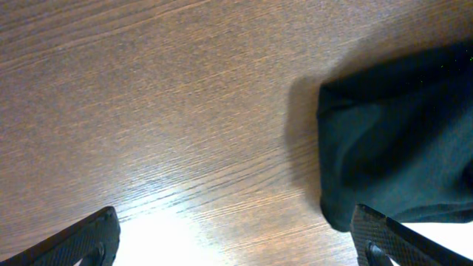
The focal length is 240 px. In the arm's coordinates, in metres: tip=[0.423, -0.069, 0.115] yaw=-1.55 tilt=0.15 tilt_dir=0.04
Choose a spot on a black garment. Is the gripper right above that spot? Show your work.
Black garment: at (395, 114)
Where the gripper would land: (236, 129)
Gap right in the image: about 0.130 m
Gap up in the image: about 0.018 m
Image right, in the arm's axes = (cos(yaw), sin(yaw)) = (cos(-1.55), sin(-1.55)) = (0.021, -1.000)
Image up, in the arm's axes = (-sin(yaw), cos(yaw)) = (1.000, 0.021)
Move = gap right * image right + gap up * image up = 0.130 * (0.021, -1.000) + 0.018 * (1.000, 0.021) = (0.021, -0.130) m
Goal = tip + move = (0.423, -0.069) + (0.021, -0.130) = (0.444, -0.199) m
Distance to move = sqrt(0.021^2 + (-0.130)^2) = 0.132 m
Lined up (within 0.02 m)? 0.132 >= 0.02, so no
